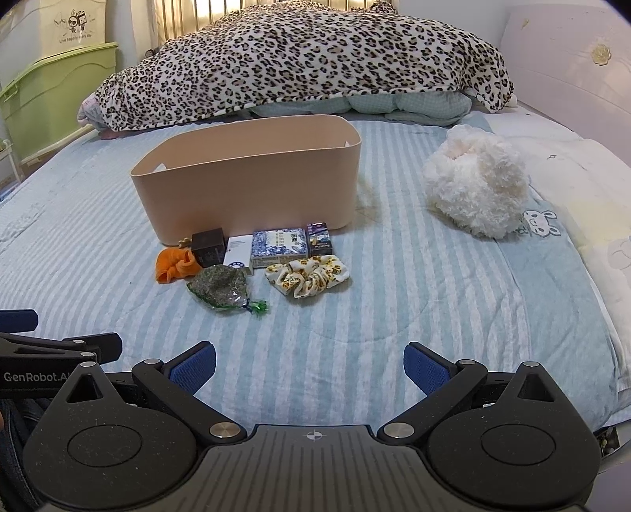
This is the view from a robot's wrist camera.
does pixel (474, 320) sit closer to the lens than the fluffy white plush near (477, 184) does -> yes
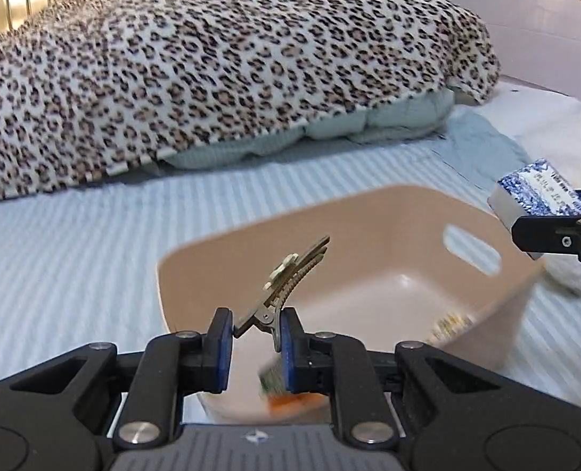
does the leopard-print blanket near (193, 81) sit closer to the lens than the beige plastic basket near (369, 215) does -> no
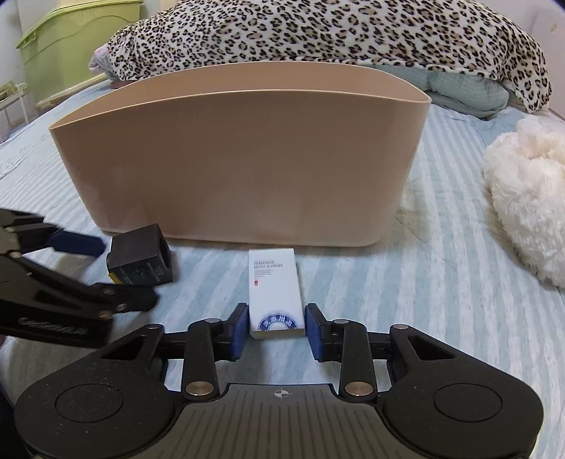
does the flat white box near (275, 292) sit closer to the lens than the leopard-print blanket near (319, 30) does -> yes
